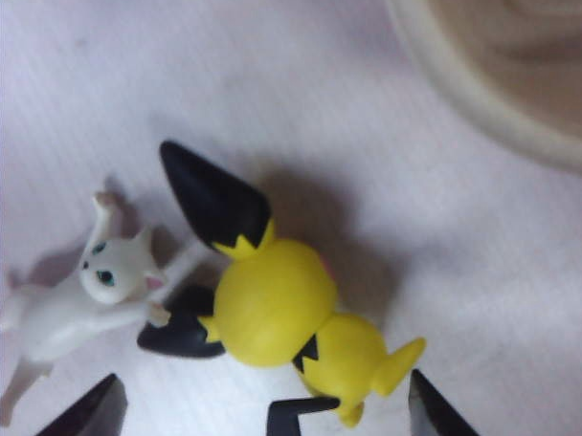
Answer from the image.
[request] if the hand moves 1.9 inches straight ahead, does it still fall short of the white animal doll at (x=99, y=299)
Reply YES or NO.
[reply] NO
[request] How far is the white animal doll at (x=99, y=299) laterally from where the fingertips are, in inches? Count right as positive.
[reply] -1.8
